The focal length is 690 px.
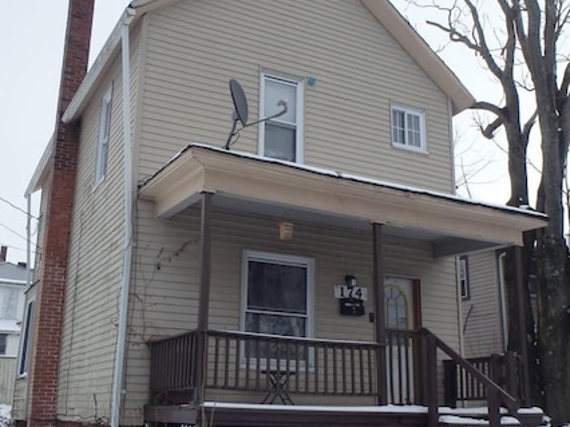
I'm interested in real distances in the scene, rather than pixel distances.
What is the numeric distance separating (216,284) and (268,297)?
2.74 feet

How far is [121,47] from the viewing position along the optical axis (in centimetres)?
1029

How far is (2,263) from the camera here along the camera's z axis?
1756 inches

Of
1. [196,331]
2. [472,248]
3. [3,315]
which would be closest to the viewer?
[196,331]

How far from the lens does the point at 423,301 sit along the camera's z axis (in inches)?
440

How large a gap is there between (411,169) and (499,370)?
370cm

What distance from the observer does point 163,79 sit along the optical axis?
999 cm

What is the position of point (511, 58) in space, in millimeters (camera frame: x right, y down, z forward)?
(5636, -3855, 17537)

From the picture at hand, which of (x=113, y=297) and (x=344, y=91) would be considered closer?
(x=113, y=297)

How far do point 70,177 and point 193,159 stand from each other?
5833 millimetres

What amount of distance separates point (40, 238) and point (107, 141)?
511cm

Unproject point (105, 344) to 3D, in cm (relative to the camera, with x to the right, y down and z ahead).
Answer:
(-246, 179, 938)

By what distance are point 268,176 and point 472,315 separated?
555 inches

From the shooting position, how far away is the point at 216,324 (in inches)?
366

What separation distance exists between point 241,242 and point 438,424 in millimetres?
3556

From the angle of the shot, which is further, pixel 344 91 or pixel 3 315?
pixel 3 315

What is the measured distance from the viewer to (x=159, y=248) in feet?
30.1

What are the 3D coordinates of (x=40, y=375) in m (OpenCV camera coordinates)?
(-4.12, 2.73, 11.53)

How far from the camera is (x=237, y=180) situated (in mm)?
8066

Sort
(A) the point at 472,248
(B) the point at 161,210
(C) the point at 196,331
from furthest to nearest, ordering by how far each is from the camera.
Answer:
(A) the point at 472,248 > (B) the point at 161,210 > (C) the point at 196,331

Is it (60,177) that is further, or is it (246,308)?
(60,177)

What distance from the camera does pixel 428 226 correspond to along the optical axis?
9.55 m

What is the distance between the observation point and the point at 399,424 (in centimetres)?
816
